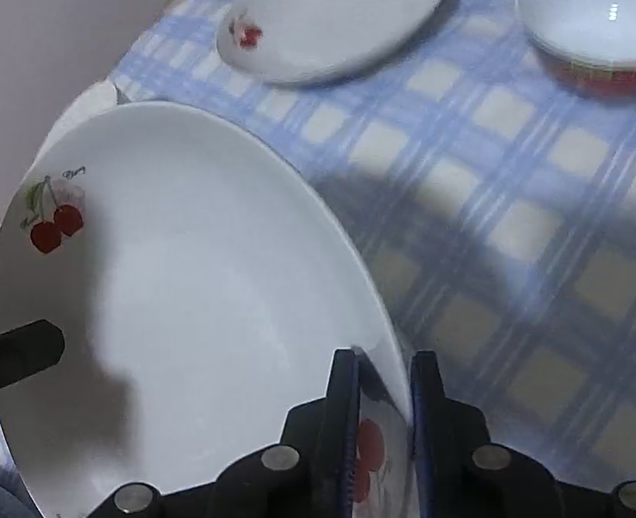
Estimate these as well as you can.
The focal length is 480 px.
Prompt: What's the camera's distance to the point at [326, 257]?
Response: 12.3 centimetres

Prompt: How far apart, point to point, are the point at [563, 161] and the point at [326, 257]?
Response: 16.8 centimetres

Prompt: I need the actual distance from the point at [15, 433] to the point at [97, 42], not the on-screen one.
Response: 121.4 centimetres

